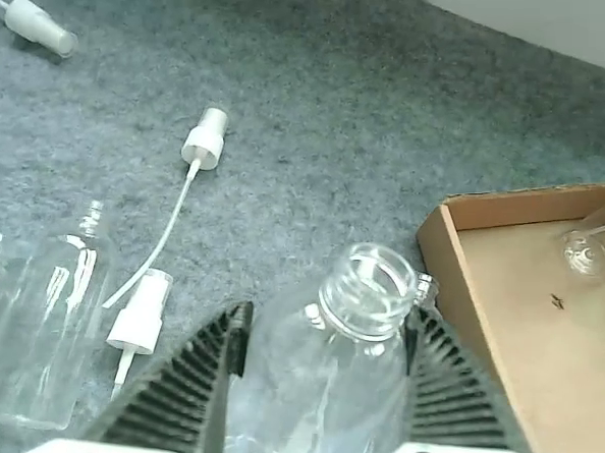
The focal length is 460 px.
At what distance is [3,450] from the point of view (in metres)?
0.210

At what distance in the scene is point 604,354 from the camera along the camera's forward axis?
281mm

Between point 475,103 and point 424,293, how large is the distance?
188 mm

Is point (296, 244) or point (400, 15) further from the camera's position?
point (400, 15)

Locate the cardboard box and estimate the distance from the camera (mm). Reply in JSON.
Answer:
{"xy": [540, 288], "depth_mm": 295}

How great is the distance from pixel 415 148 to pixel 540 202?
9.1 cm

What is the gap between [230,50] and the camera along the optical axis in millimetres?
345

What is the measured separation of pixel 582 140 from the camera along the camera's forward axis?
0.364 m

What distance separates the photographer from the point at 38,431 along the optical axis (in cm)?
21.6

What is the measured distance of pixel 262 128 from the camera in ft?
1.041

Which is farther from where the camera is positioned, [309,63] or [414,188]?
[309,63]

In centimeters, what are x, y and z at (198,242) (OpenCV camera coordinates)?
(-6.2, 1.0, 27.2)

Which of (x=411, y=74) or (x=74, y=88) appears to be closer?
(x=74, y=88)

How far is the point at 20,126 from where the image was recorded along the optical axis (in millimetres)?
288

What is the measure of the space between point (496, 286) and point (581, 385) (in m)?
0.072

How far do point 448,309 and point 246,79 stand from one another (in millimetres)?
211

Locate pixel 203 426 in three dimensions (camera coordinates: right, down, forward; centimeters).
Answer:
(-1.8, 3.6, 8.4)

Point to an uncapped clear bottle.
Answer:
(362,288)

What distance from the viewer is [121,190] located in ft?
0.915
